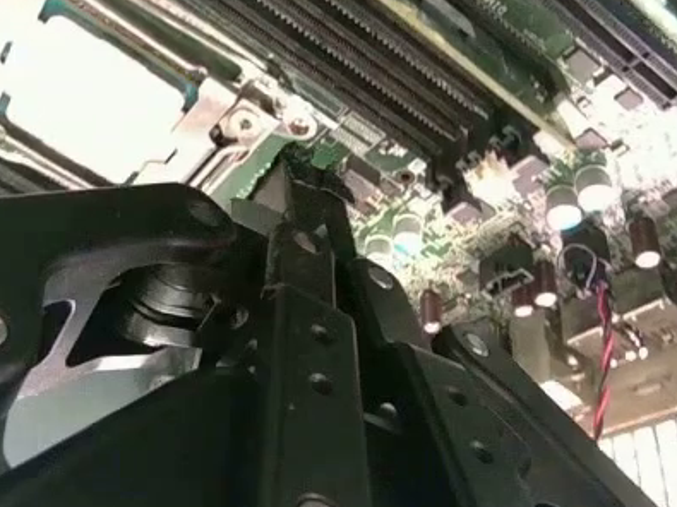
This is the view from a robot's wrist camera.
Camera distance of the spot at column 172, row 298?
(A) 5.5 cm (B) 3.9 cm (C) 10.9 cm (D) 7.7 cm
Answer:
(C) 10.9 cm
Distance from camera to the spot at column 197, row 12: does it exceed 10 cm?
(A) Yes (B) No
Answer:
(A) Yes
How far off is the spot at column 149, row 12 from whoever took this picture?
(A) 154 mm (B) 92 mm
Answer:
(A) 154 mm
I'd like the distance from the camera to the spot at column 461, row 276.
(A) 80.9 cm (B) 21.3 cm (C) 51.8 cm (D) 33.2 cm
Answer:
(B) 21.3 cm
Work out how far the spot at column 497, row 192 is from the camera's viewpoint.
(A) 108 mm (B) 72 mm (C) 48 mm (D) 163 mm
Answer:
(D) 163 mm
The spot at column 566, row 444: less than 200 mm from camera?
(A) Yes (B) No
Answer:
(A) Yes
